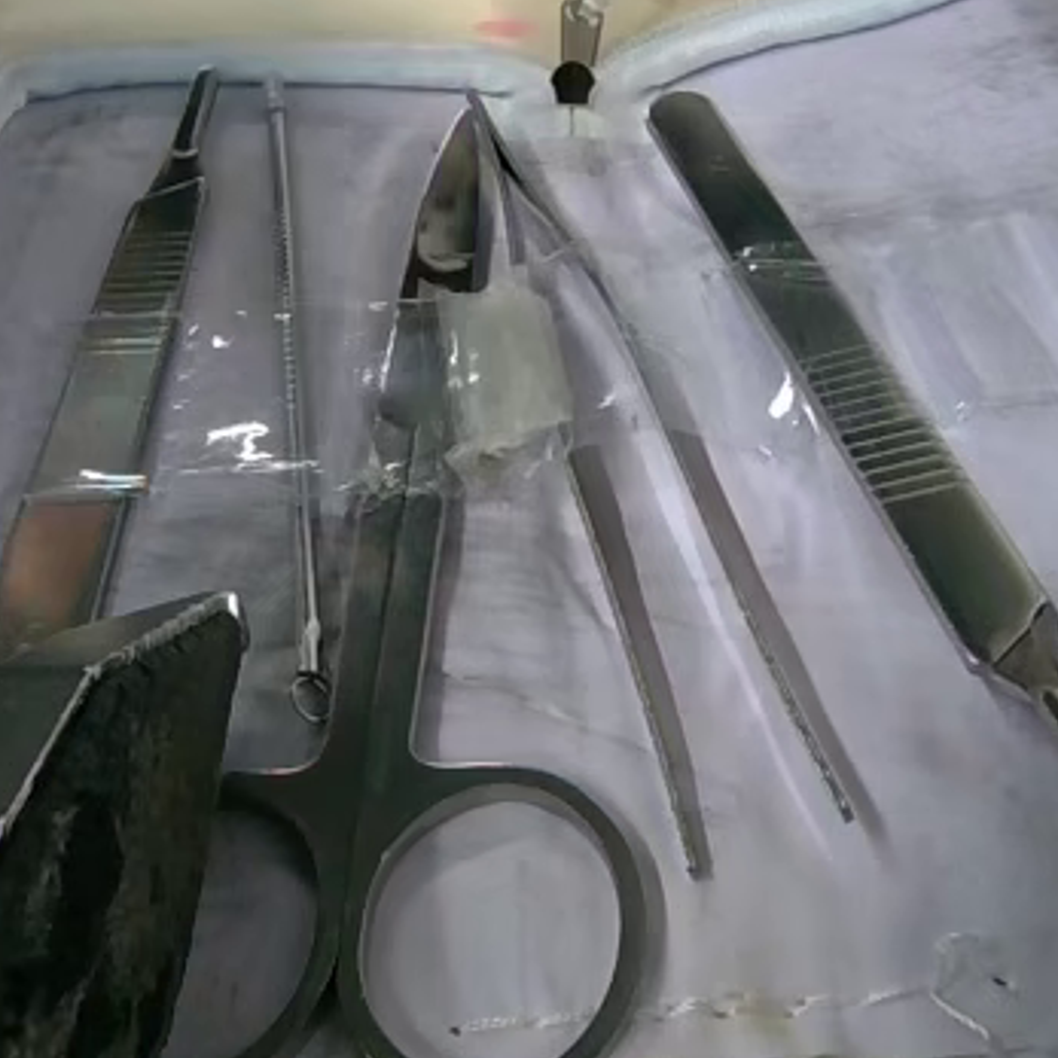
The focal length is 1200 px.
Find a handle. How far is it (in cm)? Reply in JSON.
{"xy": [449, 794], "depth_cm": 9.2}
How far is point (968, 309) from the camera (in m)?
0.12
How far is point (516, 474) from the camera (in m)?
0.11
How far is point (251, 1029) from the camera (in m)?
0.08
